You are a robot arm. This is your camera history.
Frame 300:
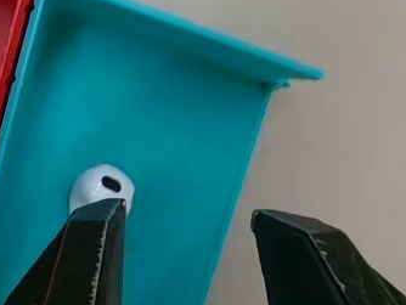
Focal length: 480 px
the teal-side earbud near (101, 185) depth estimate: 0.134 m
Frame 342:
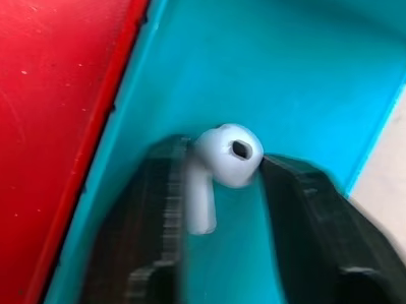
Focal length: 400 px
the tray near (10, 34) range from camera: 0.097 m
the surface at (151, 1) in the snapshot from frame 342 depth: 0.067 m
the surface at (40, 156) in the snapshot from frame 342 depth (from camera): 0.106 m
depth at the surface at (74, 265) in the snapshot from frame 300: 0.068 m
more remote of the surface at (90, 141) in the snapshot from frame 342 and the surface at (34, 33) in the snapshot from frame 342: the surface at (34, 33) in the snapshot from frame 342
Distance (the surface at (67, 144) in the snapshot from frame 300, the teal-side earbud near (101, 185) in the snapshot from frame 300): 0.018 m
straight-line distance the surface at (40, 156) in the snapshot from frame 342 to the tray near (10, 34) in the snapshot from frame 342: 0.032 m
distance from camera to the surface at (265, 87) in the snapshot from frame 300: 0.159 m
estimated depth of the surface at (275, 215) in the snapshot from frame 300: 0.096 m
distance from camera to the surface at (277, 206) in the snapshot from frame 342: 0.087 m
